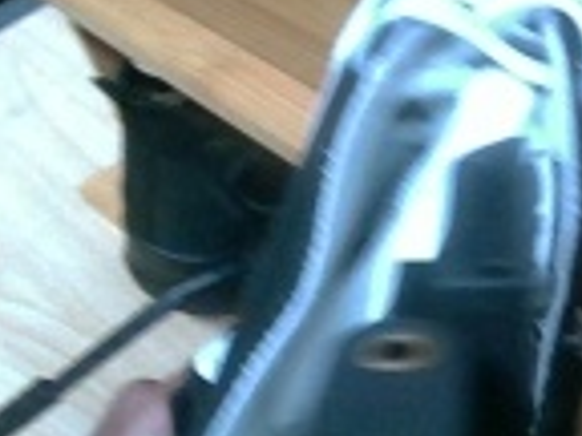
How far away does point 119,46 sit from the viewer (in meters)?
0.306

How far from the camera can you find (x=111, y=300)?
1.569 ft

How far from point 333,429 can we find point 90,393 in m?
0.397

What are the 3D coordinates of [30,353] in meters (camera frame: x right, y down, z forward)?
(-0.122, 0.065, 0.468)

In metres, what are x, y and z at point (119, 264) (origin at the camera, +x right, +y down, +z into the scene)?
(-0.086, 0.024, 0.493)

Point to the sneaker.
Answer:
[499, 74]

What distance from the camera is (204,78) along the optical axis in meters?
0.276

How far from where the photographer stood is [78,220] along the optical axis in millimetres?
519

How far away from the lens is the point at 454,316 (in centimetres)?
7.8

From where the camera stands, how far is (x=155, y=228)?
416 mm

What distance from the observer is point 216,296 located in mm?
438

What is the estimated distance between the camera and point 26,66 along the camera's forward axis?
0.618 meters

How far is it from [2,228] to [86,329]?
95mm
